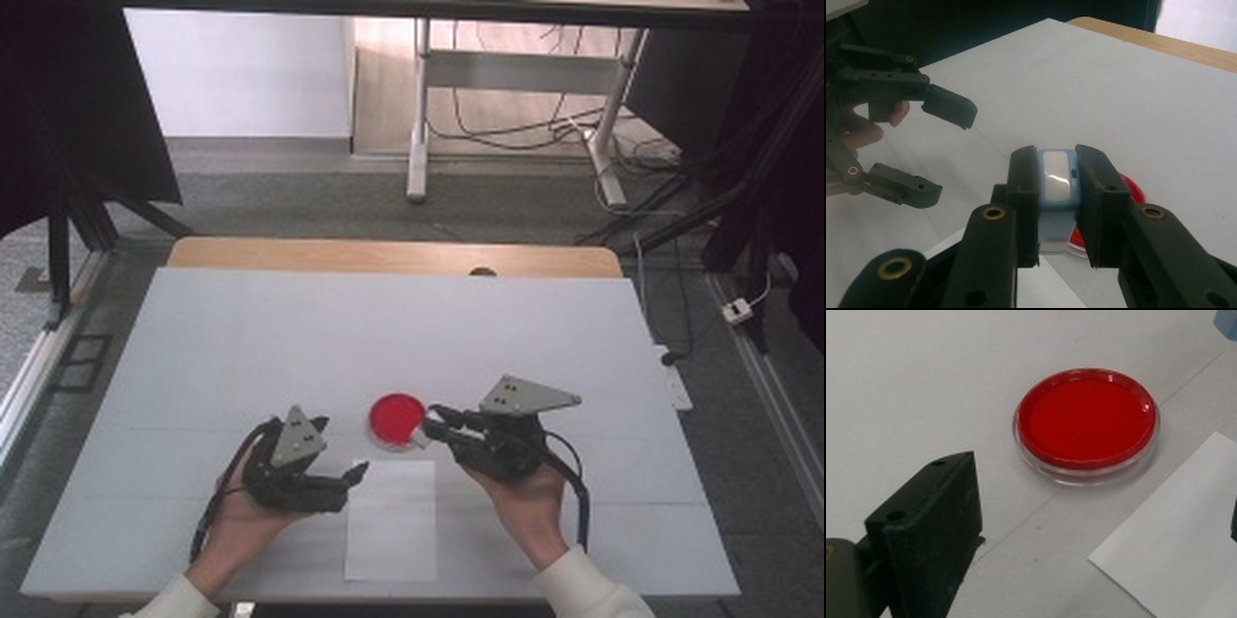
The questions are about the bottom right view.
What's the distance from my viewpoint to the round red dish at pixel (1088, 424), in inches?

7.7

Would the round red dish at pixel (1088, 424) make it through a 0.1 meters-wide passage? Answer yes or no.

Yes

